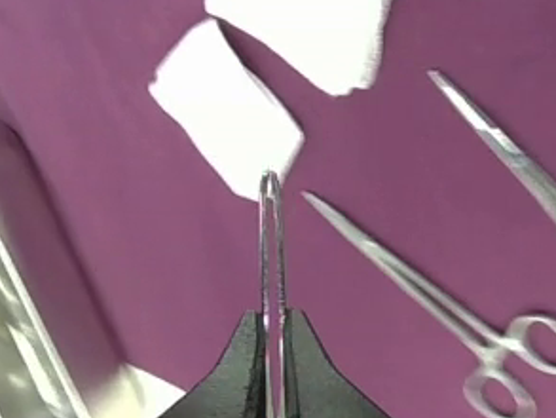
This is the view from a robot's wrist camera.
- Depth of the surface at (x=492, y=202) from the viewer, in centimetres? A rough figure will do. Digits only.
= 26
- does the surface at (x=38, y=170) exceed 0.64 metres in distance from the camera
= no
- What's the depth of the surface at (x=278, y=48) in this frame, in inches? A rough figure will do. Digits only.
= 11
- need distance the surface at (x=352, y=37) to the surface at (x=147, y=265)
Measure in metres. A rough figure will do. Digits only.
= 0.21
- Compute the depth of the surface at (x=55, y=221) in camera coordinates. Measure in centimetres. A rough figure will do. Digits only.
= 47
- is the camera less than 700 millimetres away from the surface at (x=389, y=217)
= yes
